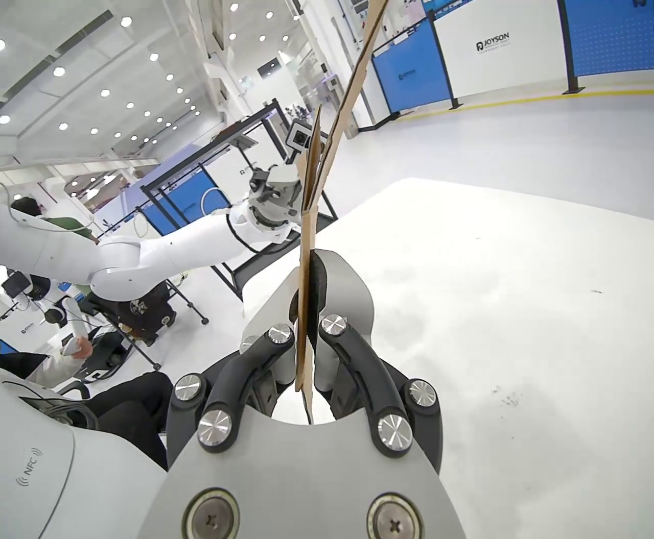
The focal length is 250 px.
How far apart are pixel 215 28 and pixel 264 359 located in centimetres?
624.3

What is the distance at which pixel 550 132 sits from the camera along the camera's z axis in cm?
159.1

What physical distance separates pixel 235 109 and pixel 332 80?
2.147 m

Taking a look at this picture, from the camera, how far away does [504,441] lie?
19.8 cm

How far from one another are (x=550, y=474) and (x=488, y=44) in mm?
3356

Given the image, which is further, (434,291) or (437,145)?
(437,145)

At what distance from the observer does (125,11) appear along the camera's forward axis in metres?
2.854

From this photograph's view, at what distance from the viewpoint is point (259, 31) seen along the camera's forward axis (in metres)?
4.435

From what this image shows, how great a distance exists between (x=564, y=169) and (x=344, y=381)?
1949 millimetres

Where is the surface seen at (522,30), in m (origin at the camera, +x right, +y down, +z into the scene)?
(1.766, -1.939, 1.815)

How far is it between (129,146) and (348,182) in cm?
471.0

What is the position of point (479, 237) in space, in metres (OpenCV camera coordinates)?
(0.274, -0.032, 0.400)

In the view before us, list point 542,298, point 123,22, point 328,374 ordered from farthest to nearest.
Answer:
point 123,22 → point 542,298 → point 328,374

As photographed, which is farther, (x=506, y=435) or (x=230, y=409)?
(x=506, y=435)

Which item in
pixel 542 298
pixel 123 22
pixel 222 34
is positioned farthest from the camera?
pixel 222 34

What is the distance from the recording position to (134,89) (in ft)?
13.752

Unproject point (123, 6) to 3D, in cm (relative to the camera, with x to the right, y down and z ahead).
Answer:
(-250.7, -325.1, 278.0)

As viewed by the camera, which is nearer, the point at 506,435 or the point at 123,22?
the point at 506,435

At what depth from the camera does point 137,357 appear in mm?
2054

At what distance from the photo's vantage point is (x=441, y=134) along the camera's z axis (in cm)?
254.2

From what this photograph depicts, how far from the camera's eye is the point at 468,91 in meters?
2.665

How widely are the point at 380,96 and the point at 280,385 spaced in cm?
471.0

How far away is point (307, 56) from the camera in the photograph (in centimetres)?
427.3
